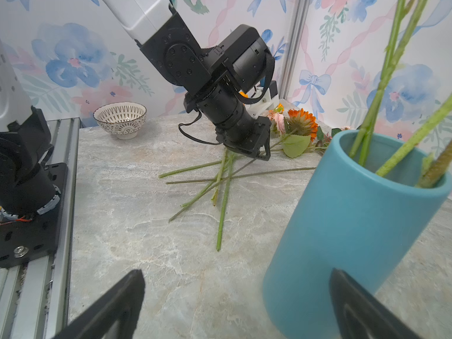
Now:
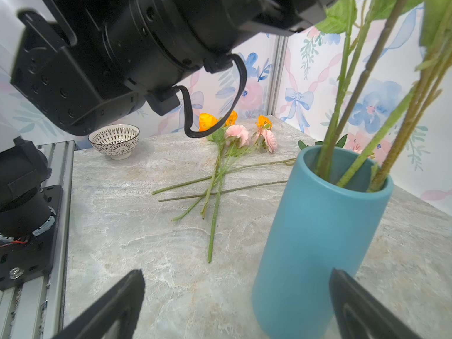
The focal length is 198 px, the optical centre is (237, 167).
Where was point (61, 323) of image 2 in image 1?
[67, 305]
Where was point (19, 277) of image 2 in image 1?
[24, 255]
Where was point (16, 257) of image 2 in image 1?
[20, 235]
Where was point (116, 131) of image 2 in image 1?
[123, 109]
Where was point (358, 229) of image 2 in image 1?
[404, 231]
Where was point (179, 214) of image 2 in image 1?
[188, 200]
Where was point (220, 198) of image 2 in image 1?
[229, 184]
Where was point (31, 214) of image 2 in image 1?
[36, 192]
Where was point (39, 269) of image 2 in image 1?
[44, 249]
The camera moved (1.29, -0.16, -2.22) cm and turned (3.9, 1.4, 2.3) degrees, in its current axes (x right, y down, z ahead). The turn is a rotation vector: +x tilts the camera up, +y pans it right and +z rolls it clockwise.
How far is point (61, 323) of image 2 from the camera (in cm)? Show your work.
Same point in image 1: (67, 305)
Lens distortion: small, but non-square pixels can throw off triangulation
Depth by eye ≈ 24.3 cm
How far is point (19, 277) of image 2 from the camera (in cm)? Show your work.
Same point in image 1: (24, 255)
Lens distortion: small, but non-square pixels can throw off triangulation
Depth by eye ≈ 26.9 cm
